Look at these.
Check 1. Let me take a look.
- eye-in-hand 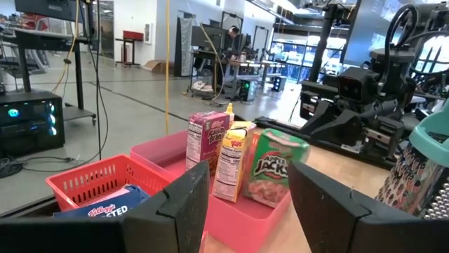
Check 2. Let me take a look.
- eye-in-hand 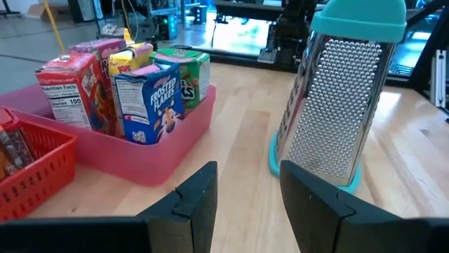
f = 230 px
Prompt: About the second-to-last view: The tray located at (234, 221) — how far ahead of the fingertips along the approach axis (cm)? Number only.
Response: 12.5

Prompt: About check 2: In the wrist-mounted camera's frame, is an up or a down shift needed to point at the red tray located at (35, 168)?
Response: down

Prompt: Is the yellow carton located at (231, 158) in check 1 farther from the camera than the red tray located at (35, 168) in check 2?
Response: yes

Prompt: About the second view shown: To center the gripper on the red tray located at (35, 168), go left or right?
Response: left

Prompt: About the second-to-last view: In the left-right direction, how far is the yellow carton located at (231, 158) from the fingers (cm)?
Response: 0.3 left

